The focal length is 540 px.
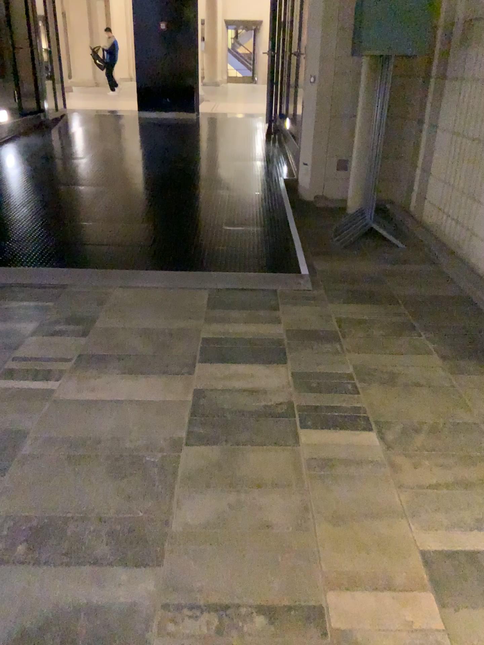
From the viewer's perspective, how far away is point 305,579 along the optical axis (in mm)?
1527

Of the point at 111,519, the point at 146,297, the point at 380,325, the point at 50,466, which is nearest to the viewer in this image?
the point at 111,519

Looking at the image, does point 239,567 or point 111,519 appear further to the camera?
point 111,519

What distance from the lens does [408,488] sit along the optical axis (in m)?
1.87

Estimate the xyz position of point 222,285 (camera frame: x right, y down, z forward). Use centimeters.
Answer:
(-13, -20, 356)

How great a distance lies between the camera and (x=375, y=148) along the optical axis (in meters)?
4.70

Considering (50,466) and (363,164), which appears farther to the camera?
(363,164)

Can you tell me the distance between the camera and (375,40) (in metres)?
3.95

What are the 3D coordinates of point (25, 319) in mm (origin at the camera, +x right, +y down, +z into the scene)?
(-1217, 26, 3023)

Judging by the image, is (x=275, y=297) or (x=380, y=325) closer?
(x=380, y=325)

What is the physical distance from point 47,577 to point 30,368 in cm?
123

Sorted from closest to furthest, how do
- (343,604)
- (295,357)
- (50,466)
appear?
1. (343,604)
2. (50,466)
3. (295,357)

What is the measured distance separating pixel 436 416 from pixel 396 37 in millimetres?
2984

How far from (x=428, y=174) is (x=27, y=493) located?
14.0 ft

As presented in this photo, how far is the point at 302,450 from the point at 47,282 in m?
2.26

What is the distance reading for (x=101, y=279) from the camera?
142 inches

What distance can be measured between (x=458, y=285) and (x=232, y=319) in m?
1.64

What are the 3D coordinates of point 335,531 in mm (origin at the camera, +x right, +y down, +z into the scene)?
(297, 681, 1688)

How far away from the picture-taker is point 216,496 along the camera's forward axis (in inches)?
71.6

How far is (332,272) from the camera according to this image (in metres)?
3.87

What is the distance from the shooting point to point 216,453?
2027mm

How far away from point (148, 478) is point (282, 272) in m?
2.19

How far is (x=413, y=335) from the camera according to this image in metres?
2.94
